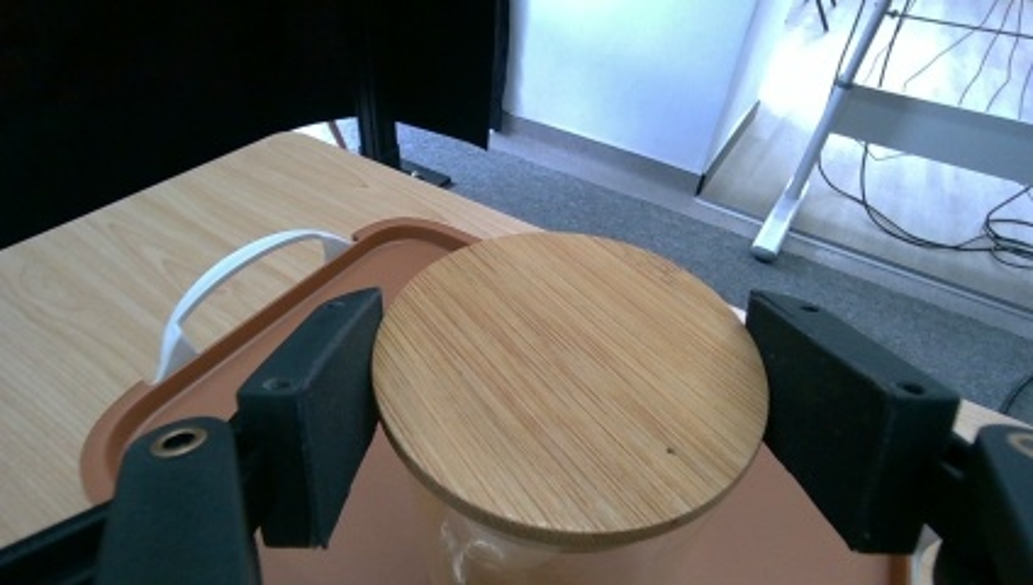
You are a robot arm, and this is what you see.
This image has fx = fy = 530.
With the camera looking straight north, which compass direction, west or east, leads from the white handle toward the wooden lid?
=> east
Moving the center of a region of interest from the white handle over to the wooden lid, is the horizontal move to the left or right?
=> right
